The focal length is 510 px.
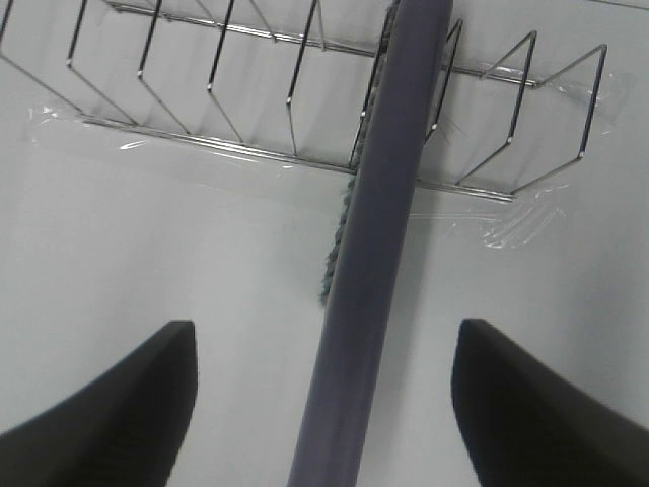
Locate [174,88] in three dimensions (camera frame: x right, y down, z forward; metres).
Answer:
(-0.104, -0.095, 0.354)

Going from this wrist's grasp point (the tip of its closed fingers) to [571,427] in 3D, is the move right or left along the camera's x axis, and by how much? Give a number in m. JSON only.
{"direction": "right", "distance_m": 0.036}

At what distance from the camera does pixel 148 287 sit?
0.35 meters

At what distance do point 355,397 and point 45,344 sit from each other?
0.24 metres

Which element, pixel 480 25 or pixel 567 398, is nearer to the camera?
pixel 567 398

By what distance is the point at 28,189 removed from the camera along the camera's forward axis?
352 millimetres

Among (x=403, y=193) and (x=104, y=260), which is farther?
(x=104, y=260)

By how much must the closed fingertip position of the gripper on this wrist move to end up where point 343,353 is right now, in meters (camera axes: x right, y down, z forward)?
(0.008, 0.028, 0.114)

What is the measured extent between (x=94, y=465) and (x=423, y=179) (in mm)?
304

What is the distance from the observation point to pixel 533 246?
34.6 cm

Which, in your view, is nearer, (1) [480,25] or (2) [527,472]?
(2) [527,472]

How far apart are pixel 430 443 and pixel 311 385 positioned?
13.7 centimetres

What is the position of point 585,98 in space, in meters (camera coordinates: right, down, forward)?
(0.178, -0.087, 0.350)

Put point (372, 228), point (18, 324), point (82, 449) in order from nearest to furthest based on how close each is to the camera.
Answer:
point (82, 449)
point (372, 228)
point (18, 324)

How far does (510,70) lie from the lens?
352 mm

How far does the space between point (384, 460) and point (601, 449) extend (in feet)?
0.98

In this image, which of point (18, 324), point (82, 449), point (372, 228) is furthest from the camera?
point (18, 324)

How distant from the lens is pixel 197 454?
0.34 meters

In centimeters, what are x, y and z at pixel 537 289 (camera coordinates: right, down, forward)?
(14.4, 4.3, 34.4)

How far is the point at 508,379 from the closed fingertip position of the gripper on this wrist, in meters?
0.04

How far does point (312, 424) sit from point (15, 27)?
0.34 m

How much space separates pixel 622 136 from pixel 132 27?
1.132 feet

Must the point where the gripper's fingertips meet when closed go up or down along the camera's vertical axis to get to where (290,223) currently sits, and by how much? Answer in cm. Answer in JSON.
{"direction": "up", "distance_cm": 3.3}

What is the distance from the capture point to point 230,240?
34.8 cm

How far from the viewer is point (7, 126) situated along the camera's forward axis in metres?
0.35

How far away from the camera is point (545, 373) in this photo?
93mm

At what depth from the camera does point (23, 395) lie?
1.127 feet
